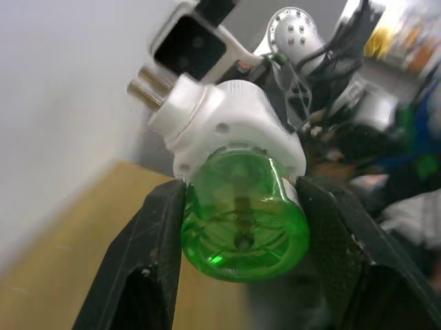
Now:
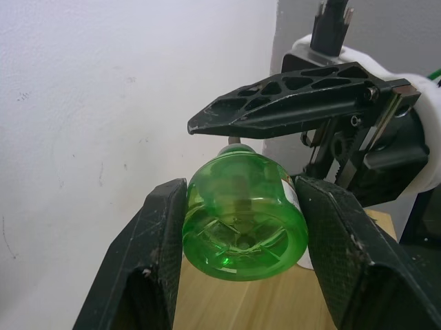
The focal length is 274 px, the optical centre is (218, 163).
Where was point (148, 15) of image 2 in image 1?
out of view
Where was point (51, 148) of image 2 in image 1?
out of view
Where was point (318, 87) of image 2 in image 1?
moved
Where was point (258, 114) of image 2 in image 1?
moved
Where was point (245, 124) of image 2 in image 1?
moved
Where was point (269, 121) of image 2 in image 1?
moved
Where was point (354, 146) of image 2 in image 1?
moved
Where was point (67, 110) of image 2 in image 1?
out of view
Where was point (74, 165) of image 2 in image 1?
out of view
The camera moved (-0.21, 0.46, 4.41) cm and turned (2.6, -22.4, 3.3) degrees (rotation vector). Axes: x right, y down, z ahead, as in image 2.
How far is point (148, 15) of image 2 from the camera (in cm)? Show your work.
Match in image 1: out of view, so can't triangulate
Depth ≈ 37.0 cm
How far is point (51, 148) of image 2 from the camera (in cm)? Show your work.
Match in image 1: out of view, so can't triangulate
Depth ≈ 29.3 cm
